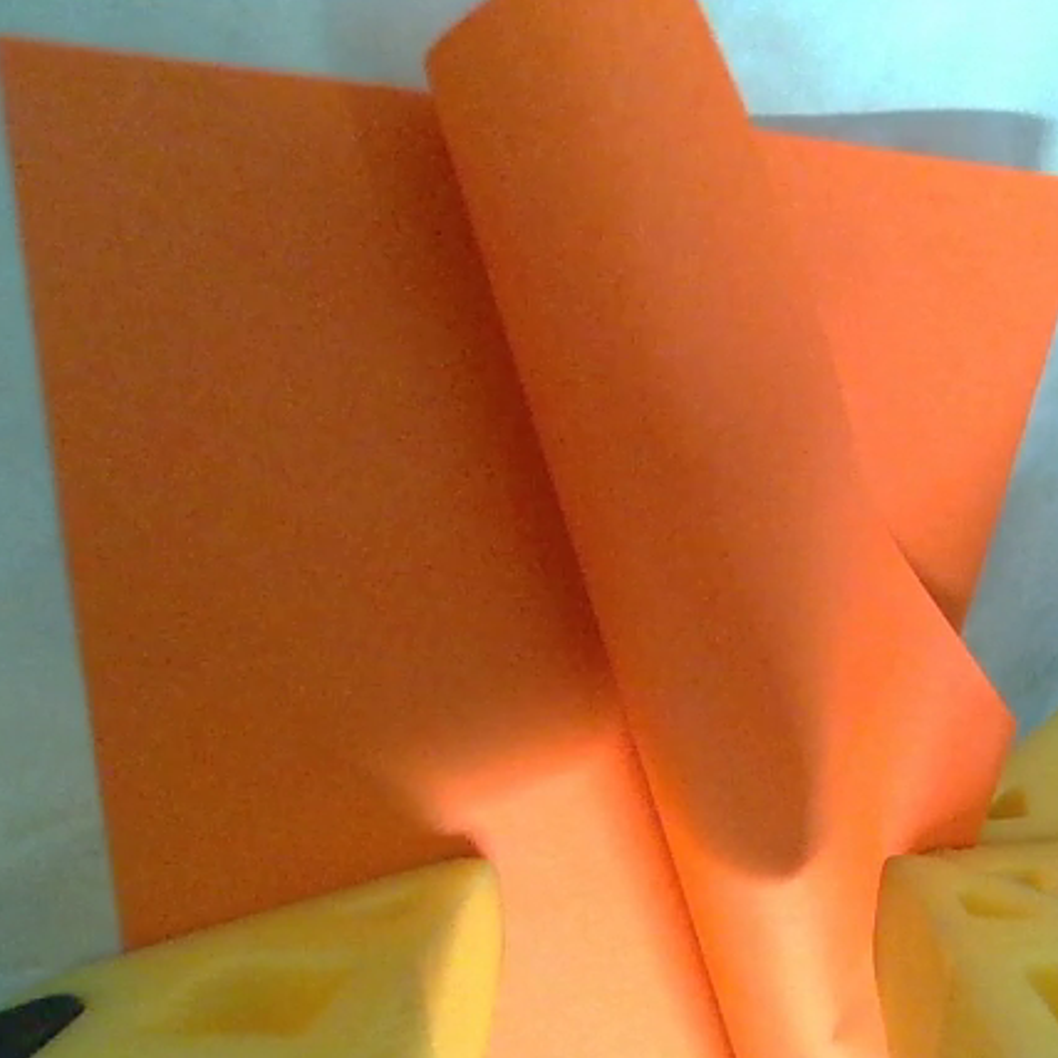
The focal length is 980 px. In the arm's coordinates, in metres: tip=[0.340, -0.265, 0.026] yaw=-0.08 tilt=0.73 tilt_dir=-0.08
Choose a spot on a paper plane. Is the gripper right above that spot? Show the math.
Paper plane: pixel (244, 489)
Spot straight below the gripper: (666, 889)
Gap right in the picture ≈ -0.029 m
Gap up in the picture ≈ 0.047 m
Picture right, in the arm's axes = (cos(yaw), sin(yaw)) = (cos(-0.08), sin(-0.08)) = (0.997, -0.080)
Picture up, in the arm's axes = (-sin(yaw), cos(yaw)) = (0.080, 0.997)
Move = gap right × picture right + gap up × picture up = -0.029 × (0.997, -0.080) + 0.047 × (0.080, 0.997) = (-0.025, 0.049) m
Target = tip + move = (0.340, -0.265) + (-0.025, 0.049) = (0.315, -0.216) m
Length of the move = √((-0.025)² + 0.049²) = 0.055 m
Lined up (within 0.02 m)? 0.055 ≥ 0.02, so no
